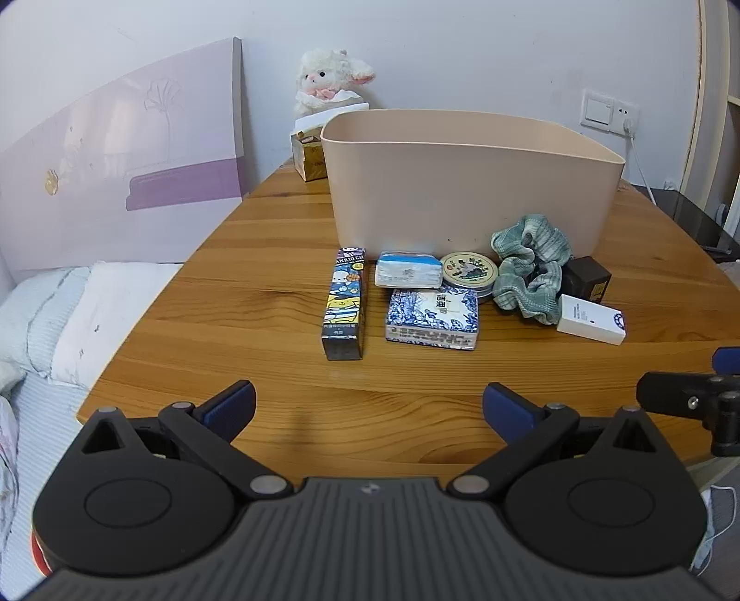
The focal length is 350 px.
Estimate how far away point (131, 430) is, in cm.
7.1
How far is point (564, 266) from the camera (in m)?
0.265
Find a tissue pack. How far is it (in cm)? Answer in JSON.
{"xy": [409, 269], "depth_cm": 24.6}
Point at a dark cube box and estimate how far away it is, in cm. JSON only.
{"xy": [587, 276], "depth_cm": 24.9}
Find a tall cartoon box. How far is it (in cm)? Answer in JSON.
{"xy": [347, 303], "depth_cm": 24.4}
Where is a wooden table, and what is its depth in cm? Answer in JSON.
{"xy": [258, 296], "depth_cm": 30.1}
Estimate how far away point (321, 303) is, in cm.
28.8
